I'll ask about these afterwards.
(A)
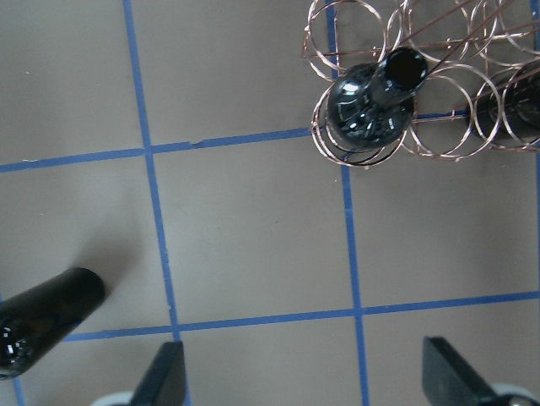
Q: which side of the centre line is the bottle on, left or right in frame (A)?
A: left
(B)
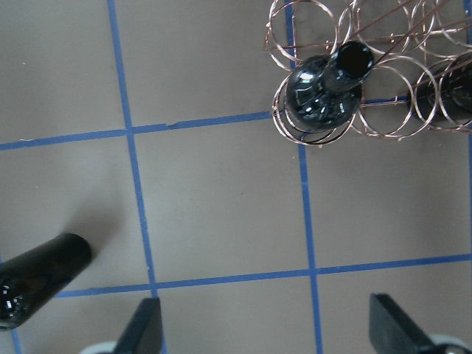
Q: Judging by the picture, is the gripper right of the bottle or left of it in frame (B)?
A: right
